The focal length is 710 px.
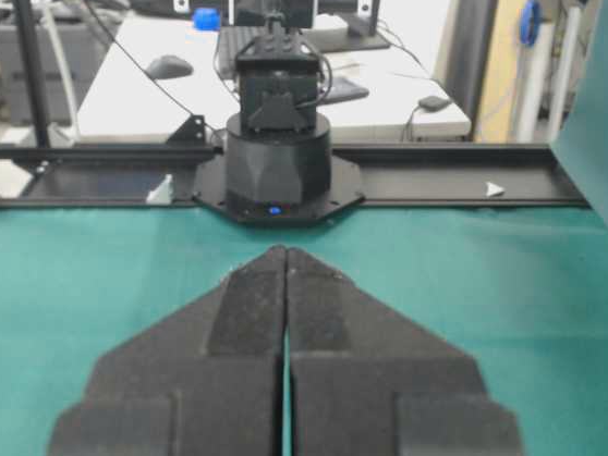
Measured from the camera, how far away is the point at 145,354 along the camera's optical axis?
3.66 inches

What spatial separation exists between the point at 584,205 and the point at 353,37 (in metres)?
0.788

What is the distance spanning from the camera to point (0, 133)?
3.200 metres

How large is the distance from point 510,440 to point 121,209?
75.7 cm

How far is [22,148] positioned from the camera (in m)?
0.914

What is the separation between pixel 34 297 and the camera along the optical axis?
2.120 ft

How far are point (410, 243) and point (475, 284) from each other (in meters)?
0.092

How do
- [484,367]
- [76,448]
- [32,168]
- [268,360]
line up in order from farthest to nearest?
[32,168] > [484,367] > [268,360] > [76,448]

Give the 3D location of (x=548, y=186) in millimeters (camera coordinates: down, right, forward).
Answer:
(-51, 300, 879)

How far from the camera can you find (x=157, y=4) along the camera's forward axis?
1.659m

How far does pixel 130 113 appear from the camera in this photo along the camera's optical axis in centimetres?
108.2

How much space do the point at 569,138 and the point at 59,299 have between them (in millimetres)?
615

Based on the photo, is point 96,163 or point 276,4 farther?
point 96,163

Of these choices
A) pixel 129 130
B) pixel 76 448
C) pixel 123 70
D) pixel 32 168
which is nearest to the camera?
pixel 76 448

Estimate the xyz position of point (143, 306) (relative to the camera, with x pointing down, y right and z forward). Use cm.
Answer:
(7.2, -14.6, 64.1)

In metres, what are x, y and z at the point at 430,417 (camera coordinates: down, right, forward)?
(0.022, 0.014, 0.080)

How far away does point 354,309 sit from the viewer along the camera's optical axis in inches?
4.40

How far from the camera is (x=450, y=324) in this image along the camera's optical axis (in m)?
0.631

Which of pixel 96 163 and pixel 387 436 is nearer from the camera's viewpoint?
pixel 387 436

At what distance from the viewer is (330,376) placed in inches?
3.61

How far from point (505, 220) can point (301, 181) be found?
0.233 metres

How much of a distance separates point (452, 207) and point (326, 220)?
0.153 meters

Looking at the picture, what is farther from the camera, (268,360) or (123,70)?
(123,70)
